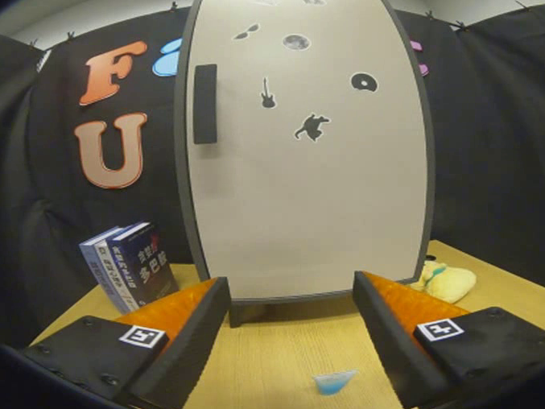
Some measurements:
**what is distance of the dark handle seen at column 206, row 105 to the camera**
33.0 cm

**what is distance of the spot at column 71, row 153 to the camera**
69.8 cm

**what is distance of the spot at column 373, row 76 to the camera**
32.9 cm

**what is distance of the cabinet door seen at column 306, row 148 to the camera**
34.9 cm

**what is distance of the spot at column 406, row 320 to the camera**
9.0 cm

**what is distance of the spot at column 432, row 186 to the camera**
35.6 cm

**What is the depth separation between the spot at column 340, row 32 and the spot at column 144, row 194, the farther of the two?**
41.3 cm

